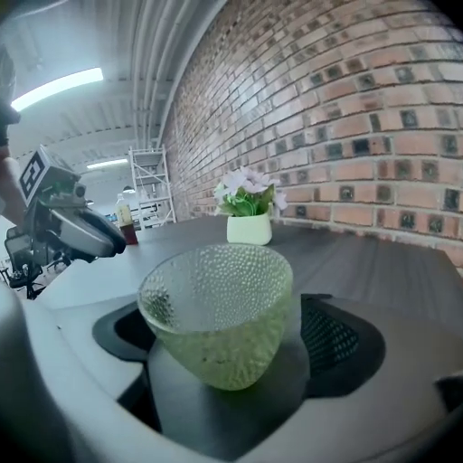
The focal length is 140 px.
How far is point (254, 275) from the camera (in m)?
0.10
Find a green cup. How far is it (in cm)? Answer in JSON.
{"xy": [215, 304], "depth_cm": 10.7}
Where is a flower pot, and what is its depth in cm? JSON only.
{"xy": [253, 229], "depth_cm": 34.0}
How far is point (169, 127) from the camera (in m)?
1.74
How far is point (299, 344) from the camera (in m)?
0.09
